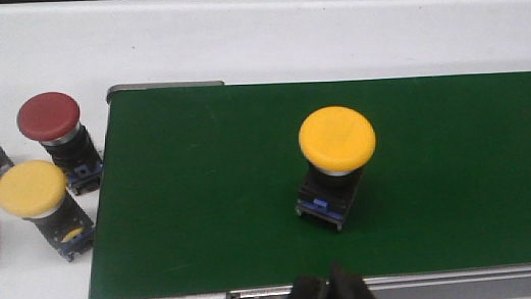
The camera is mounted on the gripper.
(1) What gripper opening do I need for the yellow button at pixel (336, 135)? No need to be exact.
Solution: Around 4cm
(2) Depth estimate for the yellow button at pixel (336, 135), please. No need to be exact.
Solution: Around 25cm
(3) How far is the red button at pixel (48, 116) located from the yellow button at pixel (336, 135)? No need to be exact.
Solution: Around 20cm
